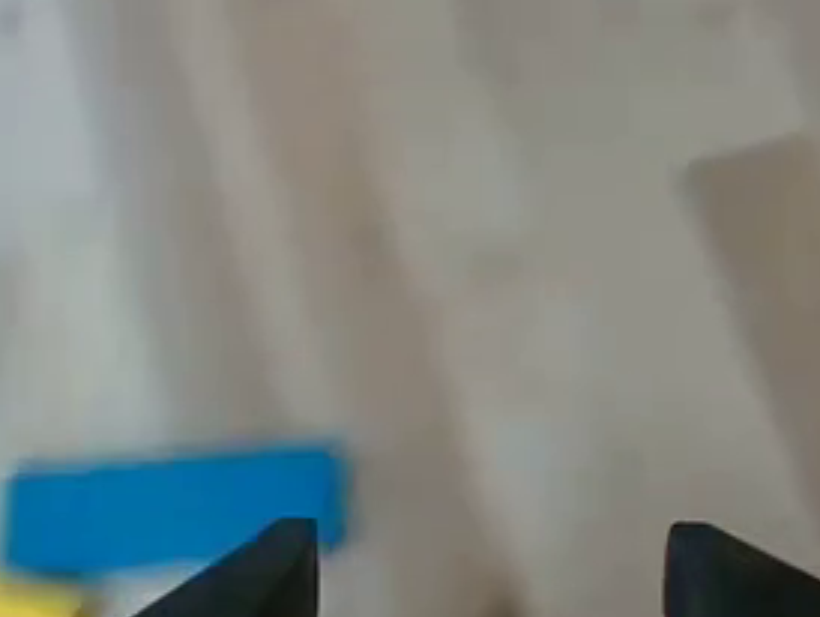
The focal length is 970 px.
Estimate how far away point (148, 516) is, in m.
0.260
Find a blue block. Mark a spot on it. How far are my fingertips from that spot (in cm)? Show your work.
Where the fingertips would meet: pixel (500, 565), depth ≈ 11.0 cm
Blue block: pixel (133, 510), depth ≈ 26.0 cm
Ahead = object depth - fingertip depth = 26.0 - 11.0 = 15.0 cm
Right of the fingertips ≈ -8.4 cm
Down from the fingertips ≈ 1.2 cm
Straight-line distance = √(ahead² + right² + down²) = √(15.0² + (-8.4)² + 1.2²) = 17.2 cm
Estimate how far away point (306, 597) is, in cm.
9.5
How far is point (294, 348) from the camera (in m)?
0.286
